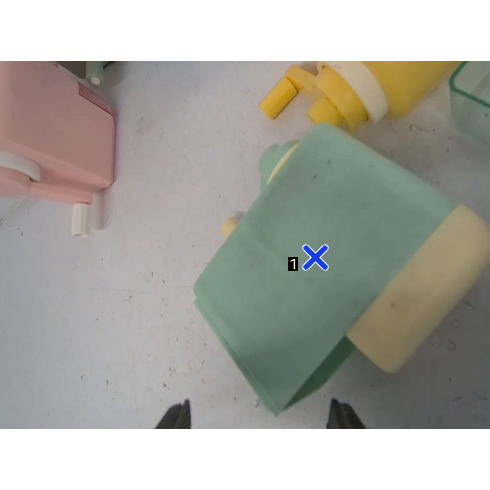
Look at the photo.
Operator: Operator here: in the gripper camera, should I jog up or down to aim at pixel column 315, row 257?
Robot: up
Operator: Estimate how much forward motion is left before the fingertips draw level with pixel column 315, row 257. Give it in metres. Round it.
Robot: 0.02 metres
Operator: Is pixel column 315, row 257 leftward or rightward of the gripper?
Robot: right
